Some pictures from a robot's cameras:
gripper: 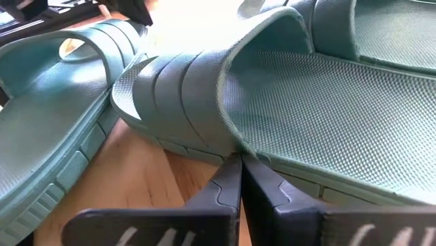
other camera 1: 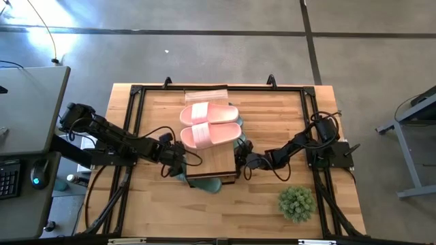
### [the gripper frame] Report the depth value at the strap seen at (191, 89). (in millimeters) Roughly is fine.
approximately 108 mm

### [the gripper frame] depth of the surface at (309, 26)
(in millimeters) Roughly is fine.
approximately 159 mm

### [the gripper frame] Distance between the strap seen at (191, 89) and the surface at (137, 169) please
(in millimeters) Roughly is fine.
approximately 78 mm

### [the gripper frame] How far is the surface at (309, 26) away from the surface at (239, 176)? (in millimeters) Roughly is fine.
approximately 132 mm

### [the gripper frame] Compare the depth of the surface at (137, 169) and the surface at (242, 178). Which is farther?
the surface at (137, 169)

